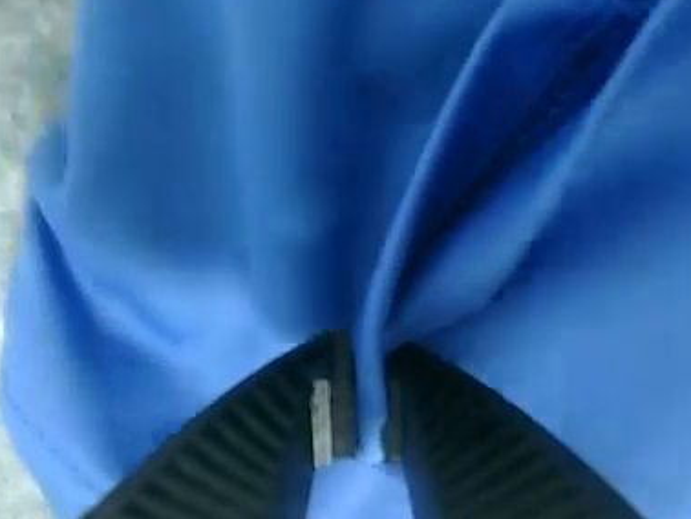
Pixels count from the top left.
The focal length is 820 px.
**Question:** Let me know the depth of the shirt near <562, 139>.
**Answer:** 12.2 cm

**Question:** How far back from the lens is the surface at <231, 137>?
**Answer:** 13.1 cm

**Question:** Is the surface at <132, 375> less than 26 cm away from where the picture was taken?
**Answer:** yes

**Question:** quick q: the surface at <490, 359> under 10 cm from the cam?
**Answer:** no

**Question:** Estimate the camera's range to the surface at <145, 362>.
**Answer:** 14.5 cm

